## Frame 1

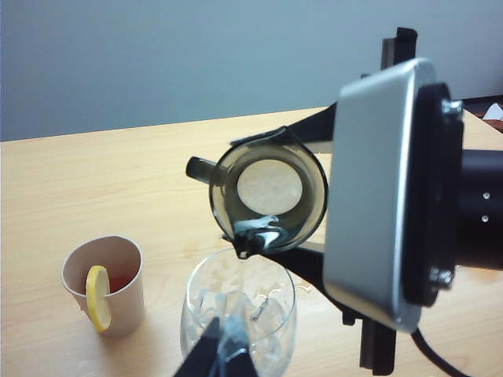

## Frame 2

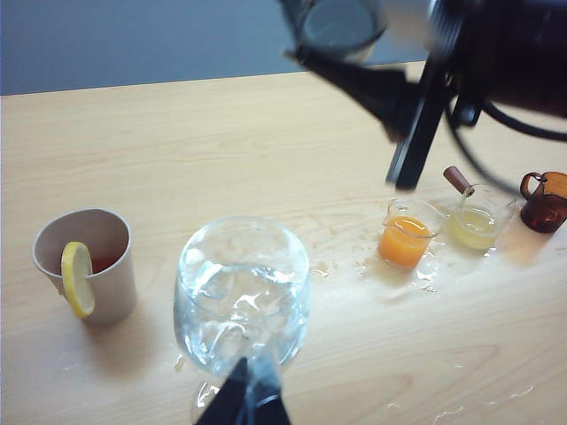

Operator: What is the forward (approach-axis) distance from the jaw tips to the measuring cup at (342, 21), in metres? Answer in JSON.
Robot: {"value_m": 0.182}
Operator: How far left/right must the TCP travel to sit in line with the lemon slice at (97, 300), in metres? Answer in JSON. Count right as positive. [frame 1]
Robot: {"right_m": -0.127}
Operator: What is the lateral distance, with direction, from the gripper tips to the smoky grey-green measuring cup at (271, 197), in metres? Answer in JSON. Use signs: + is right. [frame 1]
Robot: {"right_m": 0.016}
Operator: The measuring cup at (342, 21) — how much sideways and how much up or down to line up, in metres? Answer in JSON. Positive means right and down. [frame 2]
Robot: {"right_m": 0.036, "down_m": -0.064}
